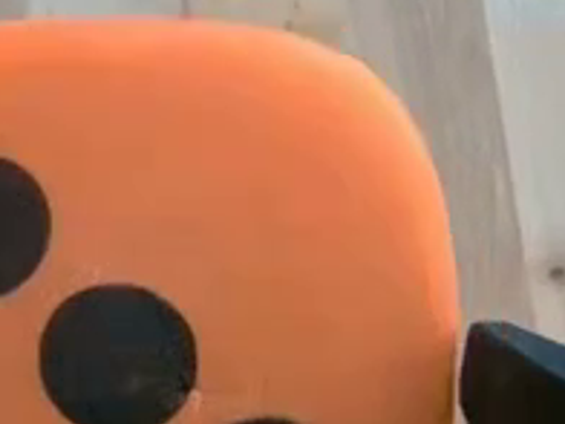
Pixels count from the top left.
how far away is pixel (246, 336) from the camera in this shot
Report lengths in cm.
Answer:
11
how far away is pixel (136, 272) from the camera in this shot
Report lengths in cm.
Answer:
10
how far away is the orange die at (116, 379) from the camera in this shot
Report lengths in cm.
Answer:
10
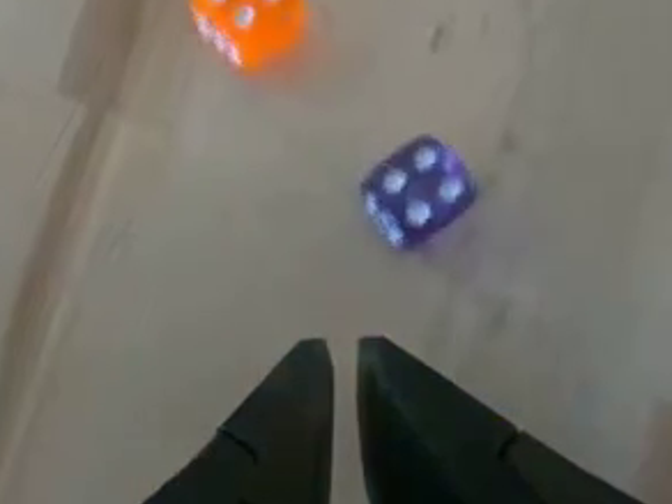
how far away is pixel (604, 261) from the camera in this shot
Report lengths in cm.
Answer:
12
how far away is pixel (459, 235) from the camera in this shot
Report lengths in cm.
Answer:
12
how far away is the tiny purple die at (415, 194) from the camera in this shot
Report lengths in cm.
Answer:
11
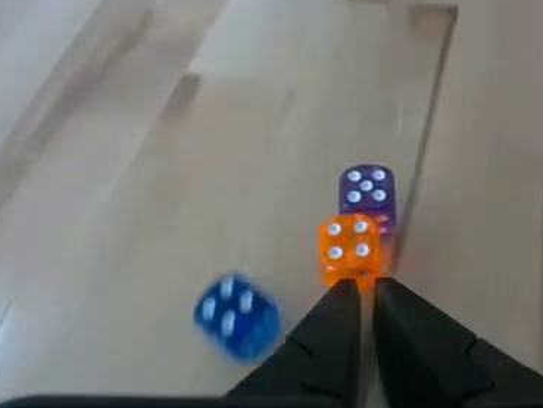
how far away is pixel (225, 12) from the camera in this shot
Report lengths in cm.
Answer:
18
how far away is the small orange die at (350, 249) from the camera in this shot
Report lengths in cm.
Answer:
11
how far away is pixel (502, 223) from the camera in this shot
Report lengths in cm.
Answer:
11
